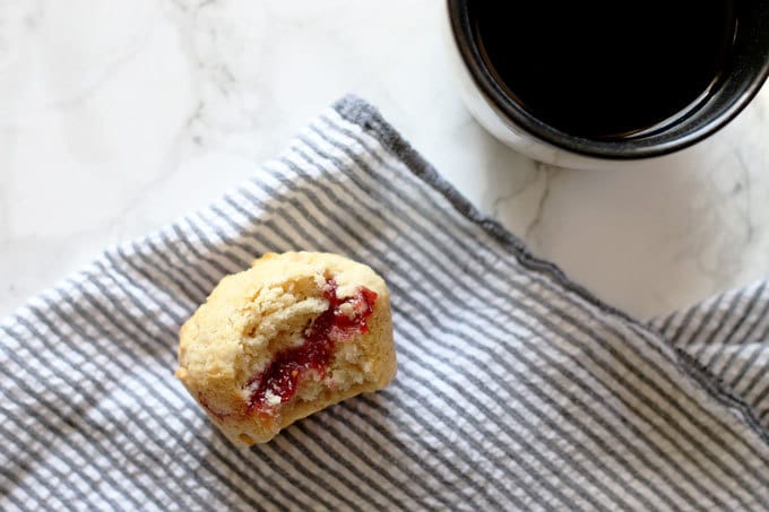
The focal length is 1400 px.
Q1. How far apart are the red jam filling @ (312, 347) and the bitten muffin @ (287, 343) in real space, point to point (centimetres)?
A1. 0.7

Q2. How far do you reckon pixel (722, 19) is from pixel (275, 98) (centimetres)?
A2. 13.6

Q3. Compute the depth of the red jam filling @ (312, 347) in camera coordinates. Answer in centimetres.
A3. 39.3

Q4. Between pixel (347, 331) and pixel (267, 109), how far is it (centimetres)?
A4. 8.3

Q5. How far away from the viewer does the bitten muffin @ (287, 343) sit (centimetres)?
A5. 39.2

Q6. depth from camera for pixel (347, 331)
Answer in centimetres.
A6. 39.0

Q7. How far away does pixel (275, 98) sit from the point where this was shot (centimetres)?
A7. 43.2

